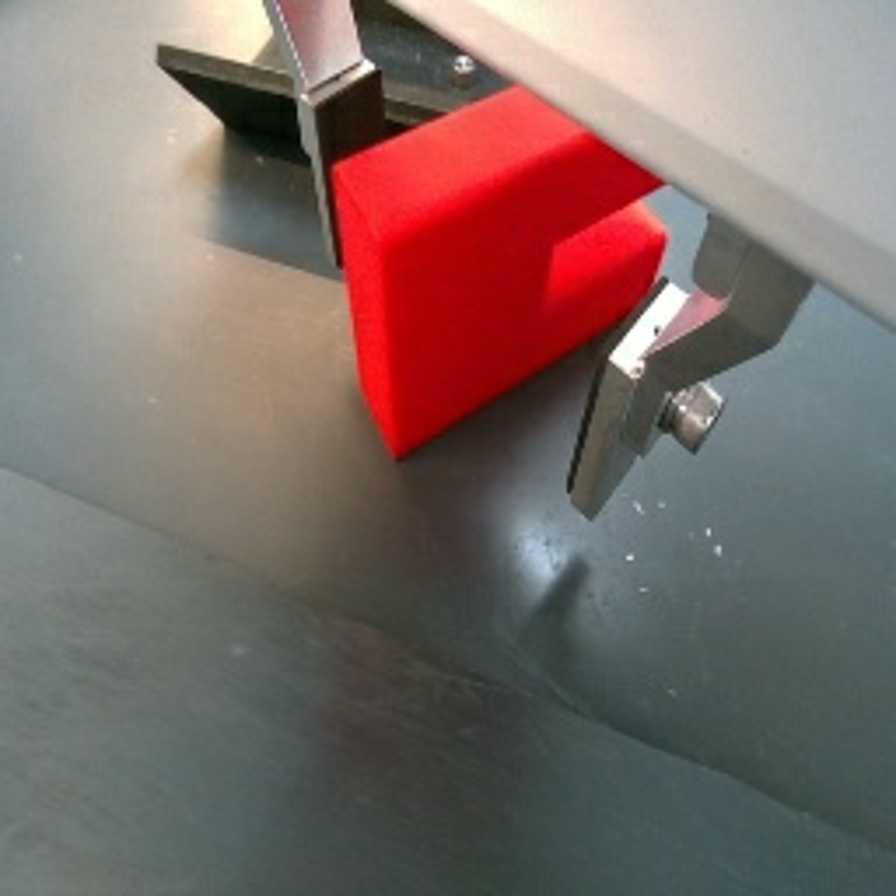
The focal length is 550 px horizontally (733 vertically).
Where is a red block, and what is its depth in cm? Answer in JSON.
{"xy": [491, 239], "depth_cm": 12.7}
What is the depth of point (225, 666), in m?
0.11
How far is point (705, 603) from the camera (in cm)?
14.5
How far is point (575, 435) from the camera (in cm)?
16.9
